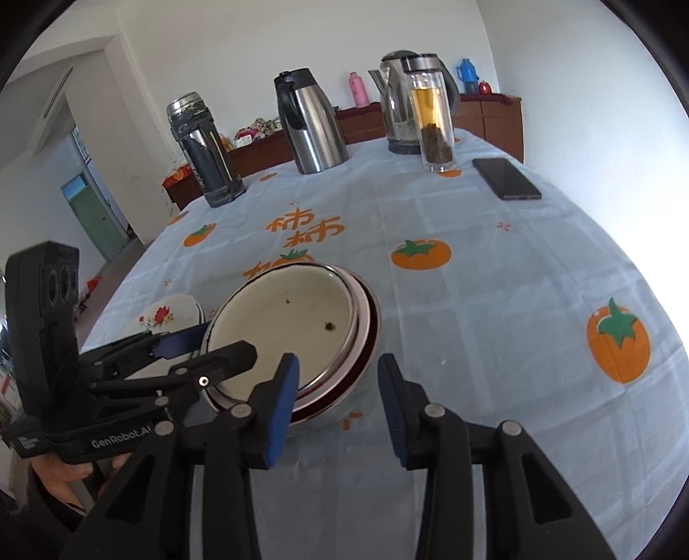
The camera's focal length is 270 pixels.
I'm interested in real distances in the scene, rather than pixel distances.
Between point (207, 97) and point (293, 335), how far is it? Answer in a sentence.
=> The distance from point (293, 335) to point (207, 97) is 303.2 centimeters.
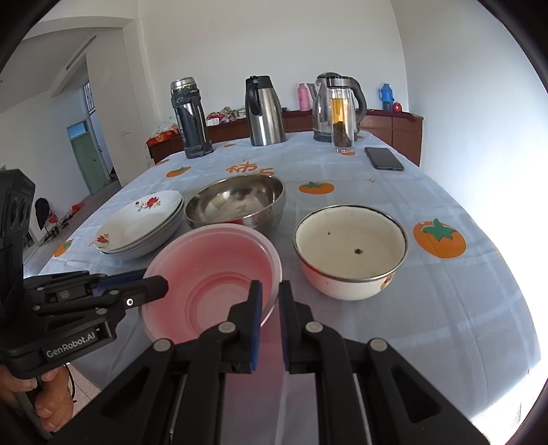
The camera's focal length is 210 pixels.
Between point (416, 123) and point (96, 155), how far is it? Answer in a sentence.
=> The distance from point (96, 155) to point (416, 123) is 732.2 centimeters.
